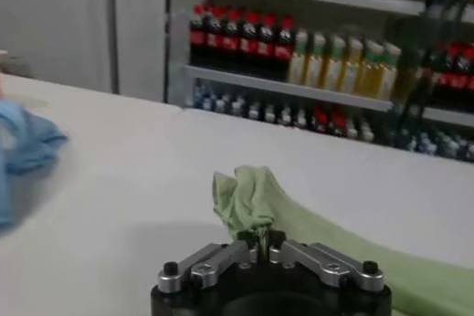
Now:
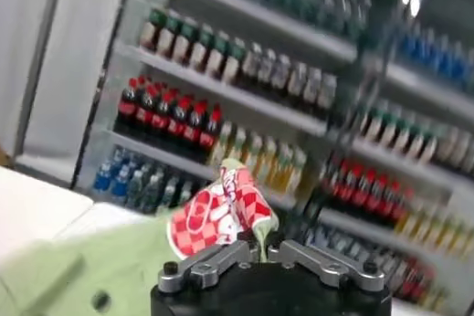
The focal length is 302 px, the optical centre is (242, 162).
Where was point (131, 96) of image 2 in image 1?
[198, 23]
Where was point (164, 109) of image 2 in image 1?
[233, 29]
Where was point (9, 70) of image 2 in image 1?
[92, 36]
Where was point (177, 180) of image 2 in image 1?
[259, 105]
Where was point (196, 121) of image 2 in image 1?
[269, 35]
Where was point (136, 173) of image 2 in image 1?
[218, 102]
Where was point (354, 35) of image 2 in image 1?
out of view
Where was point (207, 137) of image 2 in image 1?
[283, 49]
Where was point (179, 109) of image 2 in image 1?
[249, 26]
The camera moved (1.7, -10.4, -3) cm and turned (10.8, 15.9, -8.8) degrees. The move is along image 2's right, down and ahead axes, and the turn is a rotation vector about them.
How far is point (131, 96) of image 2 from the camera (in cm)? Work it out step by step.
Match in image 1: (198, 23)
Lens distortion: small
Corrected for the turn = (198, 23) rotated by (-10.8, -15.9, 8.8) degrees = (131, 69)
Parallax in y = 69 - 96 = -27 px
Pixels from centre = 69 - 162 = -93 px
Depth = (focal length * move down - pixels from centre * move ahead) / parallax = (302 * (-10.4) - (-93) * (-3)) / (-27) = (-3140.8 - 279) / (-27) = -3419.8 / (-27) = 126.7 cm
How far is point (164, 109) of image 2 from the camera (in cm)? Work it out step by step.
Match in image 1: (233, 29)
Lens distortion: small
Corrected for the turn = (233, 29) rotated by (-10.8, -15.9, 8.8) degrees = (166, 83)
Parallax in y = 83 - 109 = -26 px
Pixels from centre = 83 - 162 = -79 px
Depth = (focal length * move down - pixels from centre * move ahead) / parallax = (302 * (-10.4) - (-79) * (-3)) / (-26) = (-3140.8 - 237) / (-26) = -3377.8 / (-26) = 129.9 cm
